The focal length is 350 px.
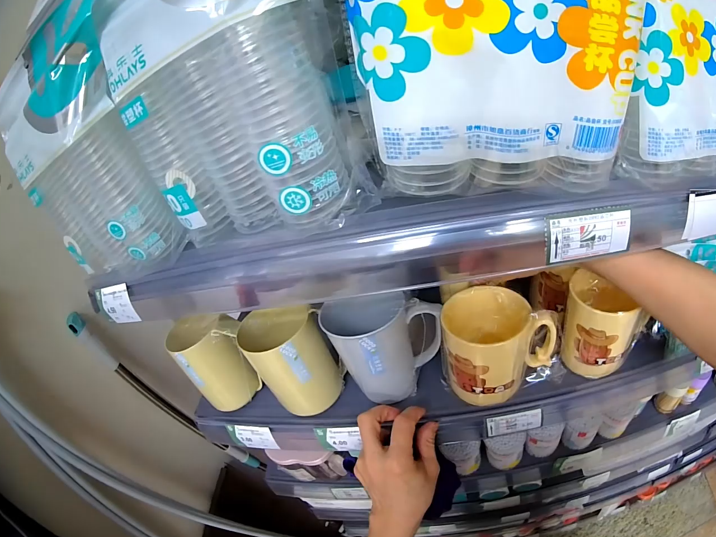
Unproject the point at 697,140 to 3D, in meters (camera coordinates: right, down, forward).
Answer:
(0.215, -0.086, 0.129)

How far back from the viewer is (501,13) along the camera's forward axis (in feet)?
0.350

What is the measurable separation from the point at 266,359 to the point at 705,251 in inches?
19.86

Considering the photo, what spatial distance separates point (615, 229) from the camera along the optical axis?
16.9 centimetres

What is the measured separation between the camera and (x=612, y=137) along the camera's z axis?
14.2cm

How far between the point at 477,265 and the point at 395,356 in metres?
0.122

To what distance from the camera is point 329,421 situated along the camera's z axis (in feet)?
1.197

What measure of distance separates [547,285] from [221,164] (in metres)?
0.344

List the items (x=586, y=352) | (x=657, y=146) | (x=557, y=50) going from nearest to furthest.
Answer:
(x=557, y=50)
(x=657, y=146)
(x=586, y=352)

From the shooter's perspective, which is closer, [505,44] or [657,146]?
[505,44]

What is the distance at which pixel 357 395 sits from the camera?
0.380 meters

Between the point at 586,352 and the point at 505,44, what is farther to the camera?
the point at 586,352

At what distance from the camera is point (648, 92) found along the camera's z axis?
12.8 cm

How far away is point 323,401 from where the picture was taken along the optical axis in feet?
1.196

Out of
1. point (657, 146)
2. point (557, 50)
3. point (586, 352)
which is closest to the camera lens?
point (557, 50)

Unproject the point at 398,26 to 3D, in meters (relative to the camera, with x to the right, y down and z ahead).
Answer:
(0.011, -0.105, 0.123)

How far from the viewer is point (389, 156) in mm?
177

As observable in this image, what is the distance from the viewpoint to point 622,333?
0.247 metres

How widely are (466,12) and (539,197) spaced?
11.8 cm

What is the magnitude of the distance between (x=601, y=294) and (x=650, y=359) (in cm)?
10.6

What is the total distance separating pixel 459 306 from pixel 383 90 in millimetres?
235

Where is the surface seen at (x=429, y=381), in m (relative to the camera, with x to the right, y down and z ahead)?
(0.075, 0.125, 0.359)
